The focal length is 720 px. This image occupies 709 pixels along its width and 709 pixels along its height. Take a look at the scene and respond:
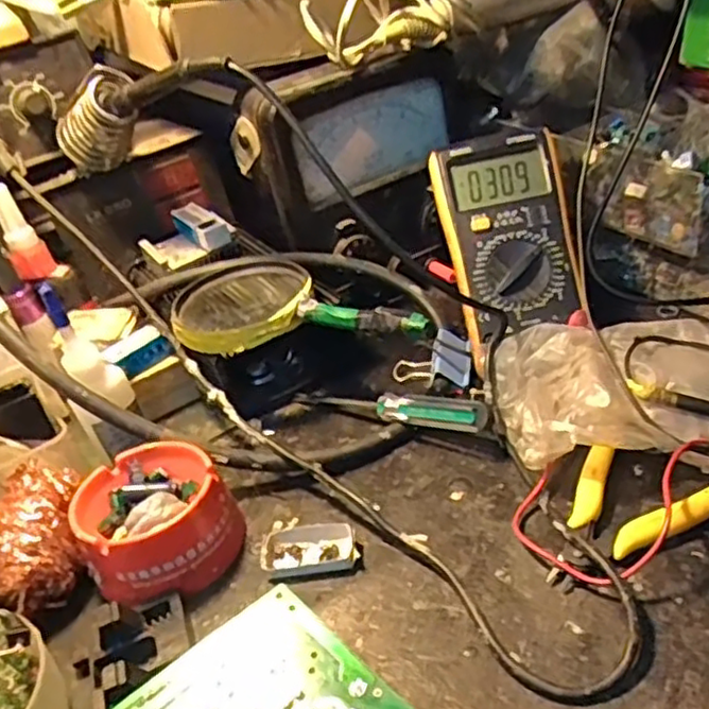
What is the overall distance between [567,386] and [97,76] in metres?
0.374

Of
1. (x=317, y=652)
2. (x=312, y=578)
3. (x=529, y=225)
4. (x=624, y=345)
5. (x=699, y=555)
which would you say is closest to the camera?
(x=317, y=652)

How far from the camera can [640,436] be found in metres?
0.377

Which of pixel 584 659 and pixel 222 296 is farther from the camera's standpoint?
pixel 222 296

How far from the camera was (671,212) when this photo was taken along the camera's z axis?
1.536 ft

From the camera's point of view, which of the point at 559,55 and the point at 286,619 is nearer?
the point at 286,619

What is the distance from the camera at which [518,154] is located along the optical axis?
1.653 feet

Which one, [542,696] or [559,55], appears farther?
[559,55]

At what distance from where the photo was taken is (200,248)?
0.582 metres

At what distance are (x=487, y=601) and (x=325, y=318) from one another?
205mm

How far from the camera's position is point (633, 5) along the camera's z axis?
0.545 m

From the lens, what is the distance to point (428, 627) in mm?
337

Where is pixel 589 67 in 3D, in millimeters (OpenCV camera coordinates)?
(173, -210, 536)

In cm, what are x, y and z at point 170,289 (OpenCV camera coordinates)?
(-13.6, -4.7, 54.8)

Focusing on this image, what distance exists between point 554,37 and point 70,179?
38.3cm

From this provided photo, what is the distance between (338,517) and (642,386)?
188 mm

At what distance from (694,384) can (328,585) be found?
0.232 meters

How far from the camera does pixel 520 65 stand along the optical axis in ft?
1.906

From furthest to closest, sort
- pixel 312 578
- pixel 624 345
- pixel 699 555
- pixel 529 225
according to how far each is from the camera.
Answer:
pixel 529 225 → pixel 624 345 → pixel 312 578 → pixel 699 555

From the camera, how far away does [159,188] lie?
626mm

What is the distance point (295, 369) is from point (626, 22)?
14.27 inches

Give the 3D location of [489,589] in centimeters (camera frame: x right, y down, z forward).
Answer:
(6.7, 11.7, 34.7)

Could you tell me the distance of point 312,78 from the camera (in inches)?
21.00
